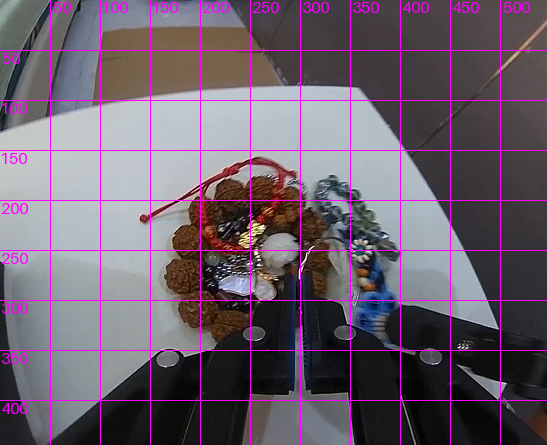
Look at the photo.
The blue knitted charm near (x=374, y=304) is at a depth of 14.1cm.
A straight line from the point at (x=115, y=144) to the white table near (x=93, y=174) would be 2.6cm long.
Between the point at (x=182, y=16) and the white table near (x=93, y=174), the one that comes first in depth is the white table near (x=93, y=174).
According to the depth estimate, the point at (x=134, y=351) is 11.5cm from the camera.
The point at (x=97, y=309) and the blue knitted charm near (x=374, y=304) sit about 14.8cm from each other.
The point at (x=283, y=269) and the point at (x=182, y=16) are 141.1cm apart.
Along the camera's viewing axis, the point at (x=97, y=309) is 11.6cm out.
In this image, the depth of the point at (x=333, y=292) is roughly 14.4cm.
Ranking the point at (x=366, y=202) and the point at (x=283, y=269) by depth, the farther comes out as the point at (x=366, y=202).
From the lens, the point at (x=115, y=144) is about 15.7cm away.
